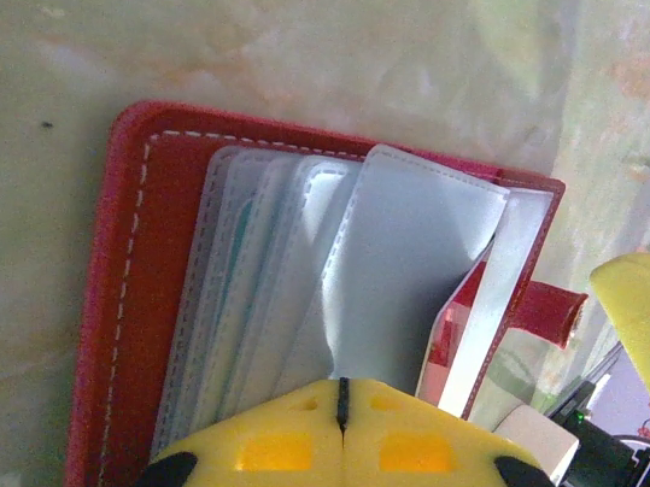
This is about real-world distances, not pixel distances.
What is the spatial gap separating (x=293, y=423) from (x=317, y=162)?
0.132 ft

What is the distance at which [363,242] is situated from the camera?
8.7cm

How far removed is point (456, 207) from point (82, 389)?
0.261 ft

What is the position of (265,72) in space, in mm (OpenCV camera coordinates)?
(-8, -24, 66)

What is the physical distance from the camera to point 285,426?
0.073 meters

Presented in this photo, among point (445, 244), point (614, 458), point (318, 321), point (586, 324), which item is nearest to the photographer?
point (318, 321)

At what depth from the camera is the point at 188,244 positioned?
2.60 inches

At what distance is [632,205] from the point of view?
11.68 inches

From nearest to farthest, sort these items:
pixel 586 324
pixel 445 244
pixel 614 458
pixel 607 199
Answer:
pixel 445 244 < pixel 607 199 < pixel 586 324 < pixel 614 458

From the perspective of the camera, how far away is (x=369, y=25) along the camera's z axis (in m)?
0.075

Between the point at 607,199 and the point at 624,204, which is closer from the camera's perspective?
the point at 607,199

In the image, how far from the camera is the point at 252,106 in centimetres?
6.7

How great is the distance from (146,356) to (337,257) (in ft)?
0.112

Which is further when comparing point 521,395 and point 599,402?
point 599,402

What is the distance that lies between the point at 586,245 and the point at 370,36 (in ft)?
0.731

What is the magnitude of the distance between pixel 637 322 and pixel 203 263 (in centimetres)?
13.8

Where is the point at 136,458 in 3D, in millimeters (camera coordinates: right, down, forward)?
(-29, 34, 75)

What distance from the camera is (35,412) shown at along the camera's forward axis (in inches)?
2.51

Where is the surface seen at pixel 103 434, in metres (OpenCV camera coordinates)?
(-0.031, 0.027, 0.068)

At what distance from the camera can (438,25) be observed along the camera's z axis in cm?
8.7

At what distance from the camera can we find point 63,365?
64 millimetres

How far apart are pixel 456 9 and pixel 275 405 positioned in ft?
0.262

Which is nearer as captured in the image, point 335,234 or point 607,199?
point 335,234
